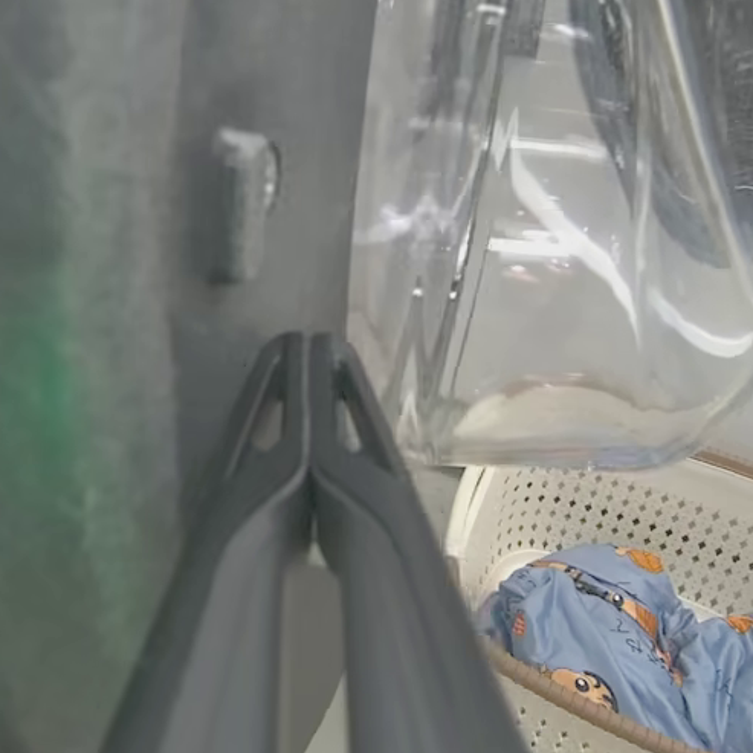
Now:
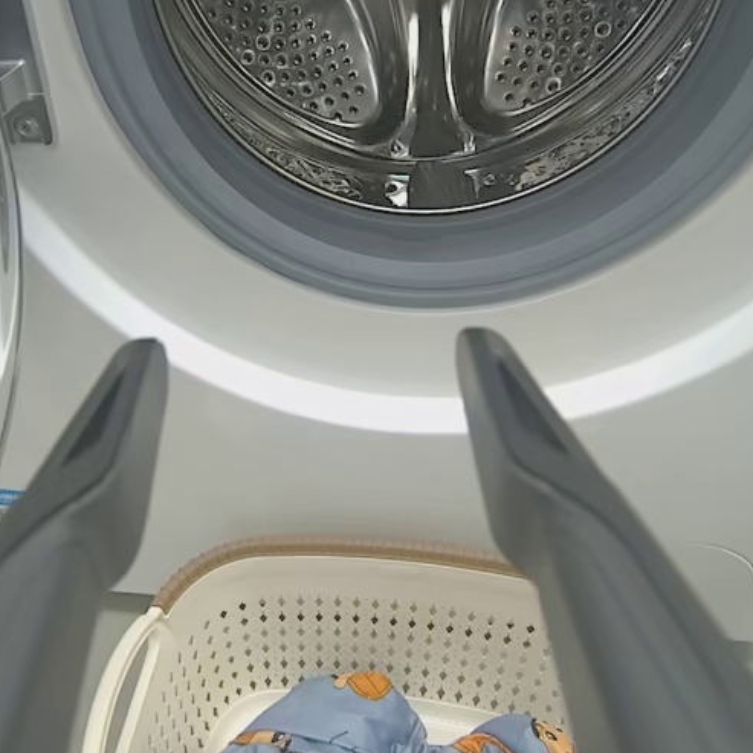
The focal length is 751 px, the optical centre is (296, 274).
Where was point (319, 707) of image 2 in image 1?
[604, 562]
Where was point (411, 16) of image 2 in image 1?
out of view
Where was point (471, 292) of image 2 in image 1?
out of view
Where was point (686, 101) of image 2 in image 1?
out of view
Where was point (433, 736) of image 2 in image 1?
[690, 617]
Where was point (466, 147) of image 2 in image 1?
out of view
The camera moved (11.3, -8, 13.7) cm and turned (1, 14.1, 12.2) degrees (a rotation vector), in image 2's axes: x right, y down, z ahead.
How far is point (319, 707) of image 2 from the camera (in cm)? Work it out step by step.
In image 1: (604, 562)
Lens distortion: small
With the camera's turn undone = (604, 562) rotated by (-1, -14.1, -12.2) degrees = (457, 507)
Disparity in y = 507 - 707 = -200 px
Pixels from centre = 507 - 274 = 233 px
Depth = (focal length * move down - pixels from centre * move ahead) / disparity = (751 * (-8) - 233 * 13.7) / (-200) = (-6008 - 3192.1) / (-200) = -9200.1 / (-200) = 46.0 cm
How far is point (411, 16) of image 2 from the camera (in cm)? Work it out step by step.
In image 1: out of view, so can't triangulate
Depth by eye: about 61.6 cm
